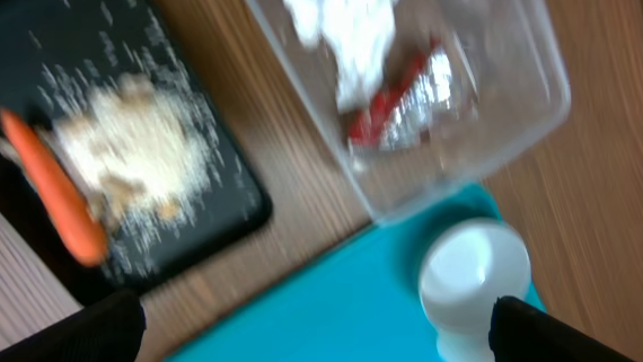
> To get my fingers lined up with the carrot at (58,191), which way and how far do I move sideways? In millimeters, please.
Left by 213 mm
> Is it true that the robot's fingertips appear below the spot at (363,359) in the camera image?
No
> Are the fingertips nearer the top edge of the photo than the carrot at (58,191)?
No
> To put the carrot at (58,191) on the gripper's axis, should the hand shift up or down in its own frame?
Down
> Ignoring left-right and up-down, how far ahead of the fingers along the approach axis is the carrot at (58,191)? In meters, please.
~0.192 m
